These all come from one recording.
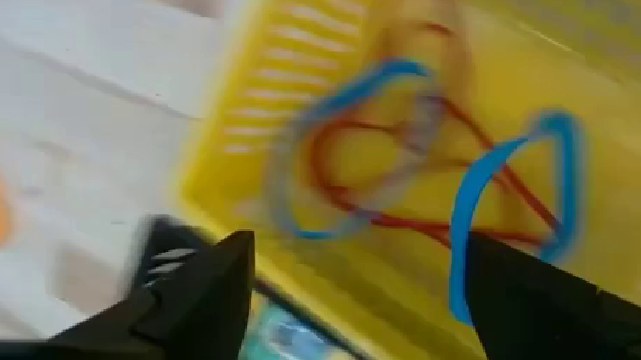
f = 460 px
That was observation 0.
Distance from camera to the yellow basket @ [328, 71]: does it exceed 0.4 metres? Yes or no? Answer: No
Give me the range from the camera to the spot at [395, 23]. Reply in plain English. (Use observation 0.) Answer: The scene depth at the spot at [395, 23] is 0.162 metres.
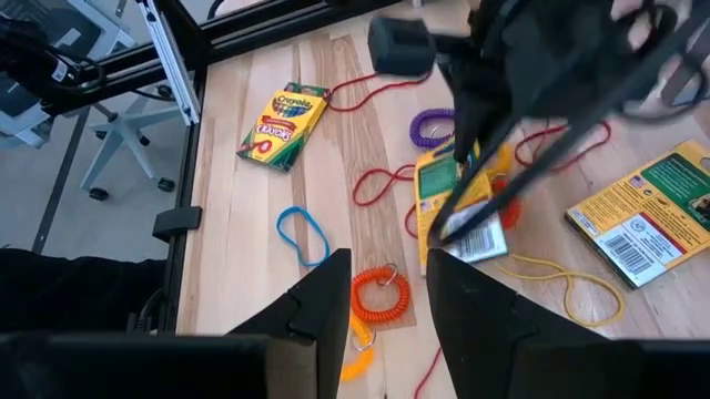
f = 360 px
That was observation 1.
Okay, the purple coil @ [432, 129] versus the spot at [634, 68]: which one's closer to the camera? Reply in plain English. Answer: Weighing the purple coil @ [432, 129] against the spot at [634, 68] for camera distance, the nearer is the spot at [634, 68].
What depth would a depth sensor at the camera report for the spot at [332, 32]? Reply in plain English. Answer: The spot at [332, 32] is at a depth of 0.481 metres.
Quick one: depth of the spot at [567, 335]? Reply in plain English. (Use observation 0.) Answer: Looking through the camera, the spot at [567, 335] is about 0.068 metres away.
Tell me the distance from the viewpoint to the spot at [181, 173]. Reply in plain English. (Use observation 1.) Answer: The camera sees the spot at [181, 173] at a depth of 0.441 metres.
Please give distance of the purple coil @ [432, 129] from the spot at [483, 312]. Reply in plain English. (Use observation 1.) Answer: From the purple coil @ [432, 129] to the spot at [483, 312] it is 0.321 metres.
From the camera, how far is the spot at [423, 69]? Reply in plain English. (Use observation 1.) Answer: The spot at [423, 69] appears at a camera distance of 0.210 metres.
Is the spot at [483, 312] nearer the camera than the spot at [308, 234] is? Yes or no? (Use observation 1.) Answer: Yes
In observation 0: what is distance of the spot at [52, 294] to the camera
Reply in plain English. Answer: The z-distance from the camera to the spot at [52, 294] is 0.266 metres.
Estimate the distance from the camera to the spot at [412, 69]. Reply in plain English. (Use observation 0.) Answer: Along the camera's viewing axis, the spot at [412, 69] is 0.163 metres out.
